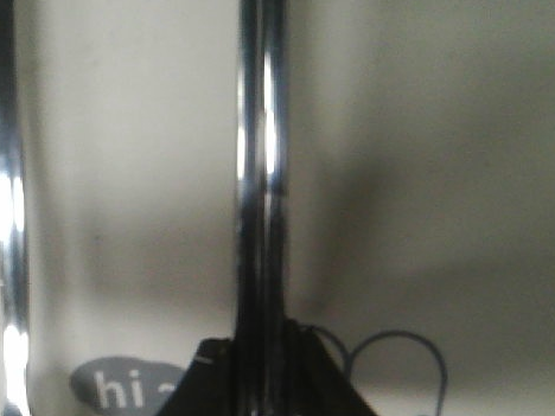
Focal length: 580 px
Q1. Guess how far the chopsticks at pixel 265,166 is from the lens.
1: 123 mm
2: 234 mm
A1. 1

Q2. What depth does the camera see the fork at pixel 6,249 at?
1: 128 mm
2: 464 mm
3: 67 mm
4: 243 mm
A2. 1

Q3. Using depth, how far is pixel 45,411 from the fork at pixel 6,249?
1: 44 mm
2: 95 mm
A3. 1

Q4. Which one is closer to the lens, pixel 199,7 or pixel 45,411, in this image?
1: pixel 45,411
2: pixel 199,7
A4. 2

